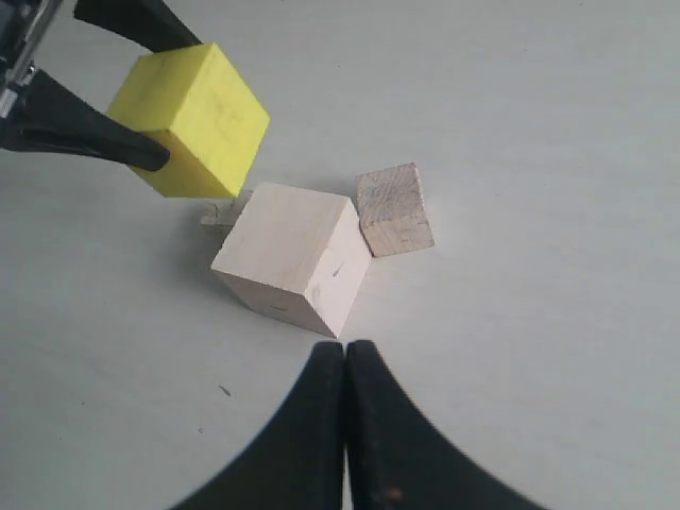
**Question:** A sideways reach starts at the wood cube seen at (293, 257) and ends at the yellow cube seen at (185, 98). Which image direction is that, left or right?
**Answer:** left

**Question:** Does moving the wood cube seen at (293, 257) a short way to the right in the image take it farther from the yellow cube seen at (185, 98)?
**Answer:** yes

